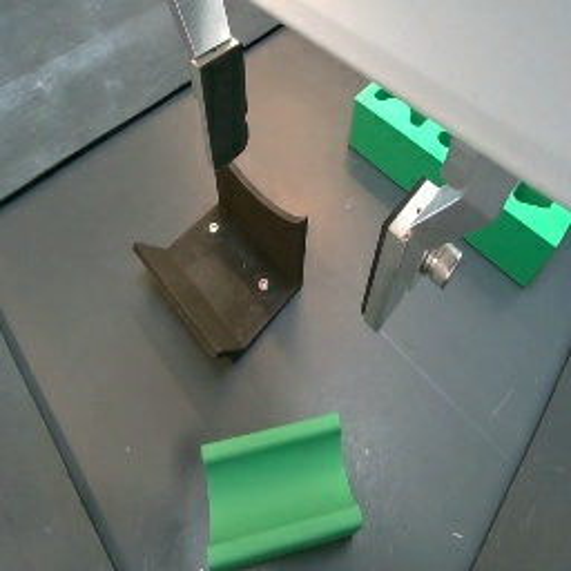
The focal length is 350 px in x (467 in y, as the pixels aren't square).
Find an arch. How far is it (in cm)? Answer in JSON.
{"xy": [279, 491], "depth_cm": 24.5}
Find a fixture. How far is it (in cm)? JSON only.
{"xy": [224, 273], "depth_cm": 34.2}
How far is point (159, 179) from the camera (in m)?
0.408
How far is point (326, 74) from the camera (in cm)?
50.2
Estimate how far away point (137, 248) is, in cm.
31.7
